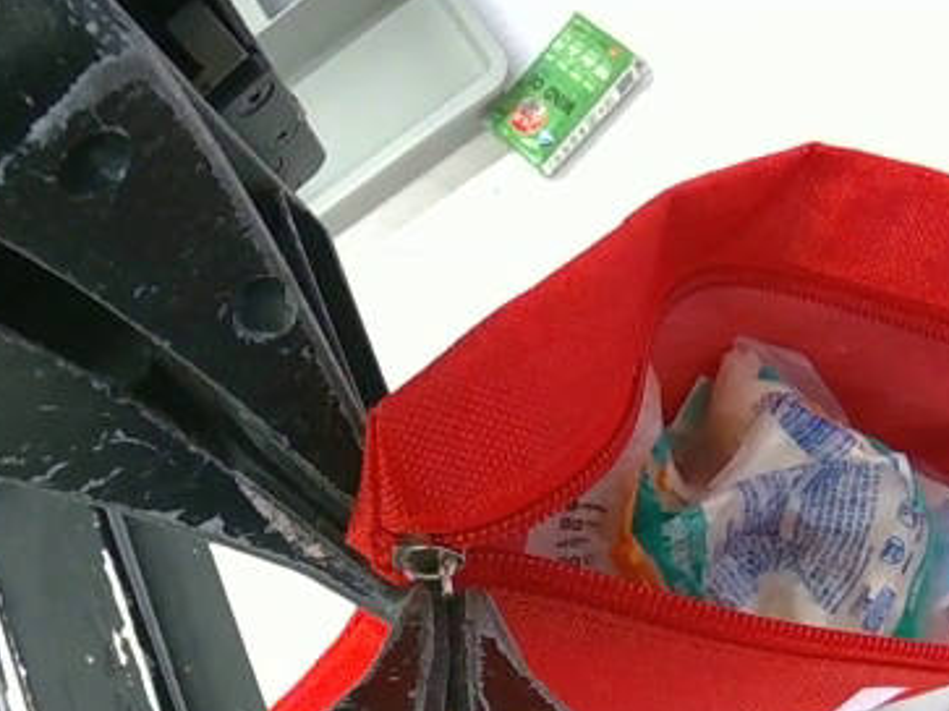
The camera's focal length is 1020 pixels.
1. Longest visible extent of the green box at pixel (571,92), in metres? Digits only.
0.059
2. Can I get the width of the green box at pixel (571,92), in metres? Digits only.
0.038
